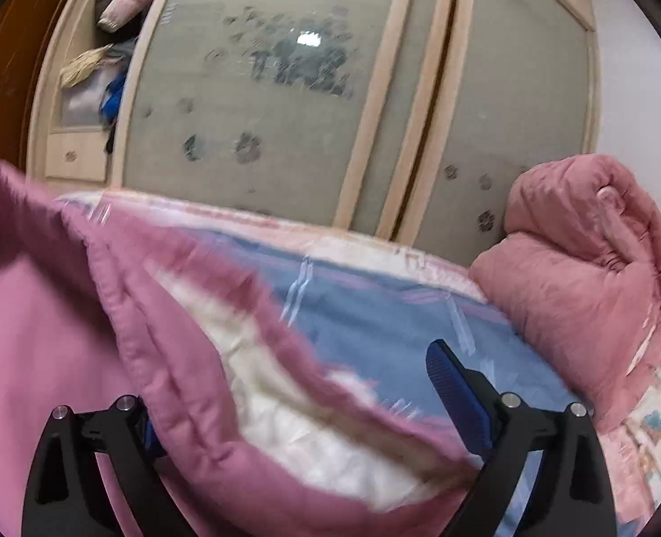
**Question:** Quick sanity check: the spot at (515, 137) more than 50 cm out from the camera?
**Answer:** yes

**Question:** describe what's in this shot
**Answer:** Two black gripper jaws are over a messy bed with pink and blue bedding, with a sliding-door wardrobe behind it.

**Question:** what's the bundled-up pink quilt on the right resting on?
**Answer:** the bed

**Question:** As seen in the photo, which lies farther from the camera: the spot at (225, 246) or the spot at (401, 333)?
**Answer:** the spot at (225, 246)

**Question:** What depth does the camera see the spot at (418, 329) at?
**Answer:** around 42.9 cm

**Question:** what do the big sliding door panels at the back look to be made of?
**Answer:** frosted glass

**Question:** The blue sheet at (369, 315) is how far from the camera?
**Answer:** around 42.9 cm

